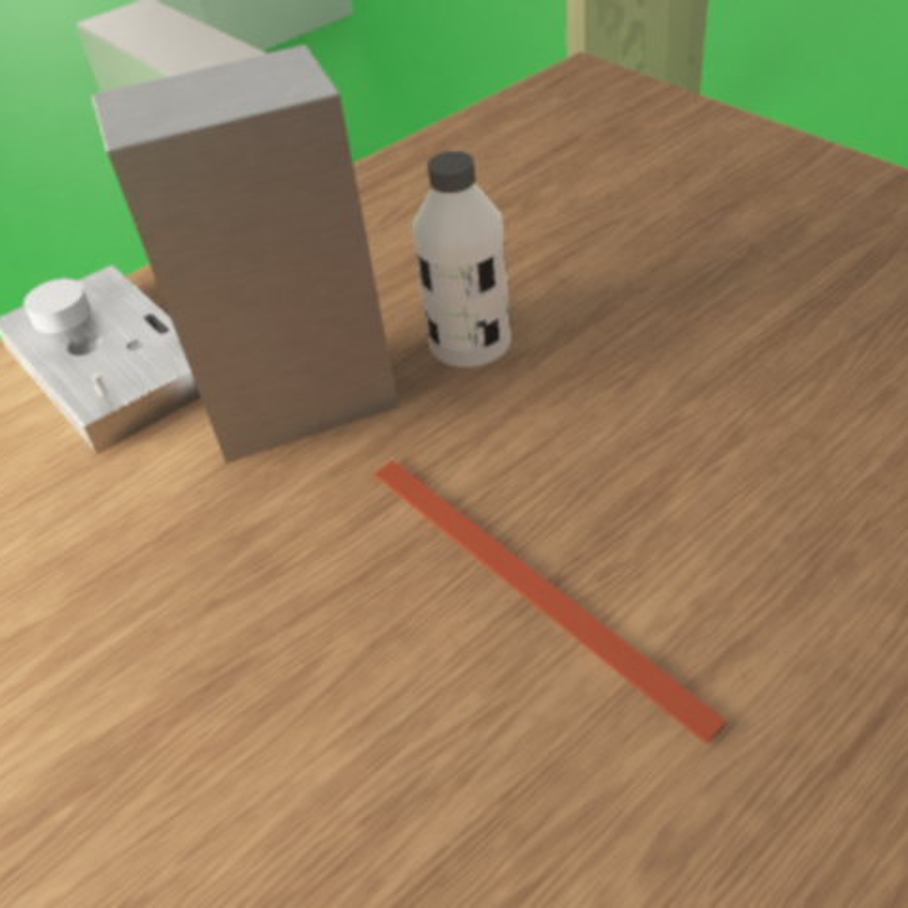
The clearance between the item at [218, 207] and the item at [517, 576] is 50 mm.
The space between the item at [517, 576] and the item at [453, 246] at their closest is 103 mm.
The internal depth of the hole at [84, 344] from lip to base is 8 mm.
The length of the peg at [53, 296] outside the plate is 18 mm.
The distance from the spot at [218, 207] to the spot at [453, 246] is 160 mm.
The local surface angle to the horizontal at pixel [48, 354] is 0°.
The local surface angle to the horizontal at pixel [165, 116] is 0°.
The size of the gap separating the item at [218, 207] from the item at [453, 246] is 41 mm.
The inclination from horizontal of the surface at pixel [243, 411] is 90°.
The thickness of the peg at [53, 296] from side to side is 43 mm.
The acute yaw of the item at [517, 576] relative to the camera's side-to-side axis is 48°.
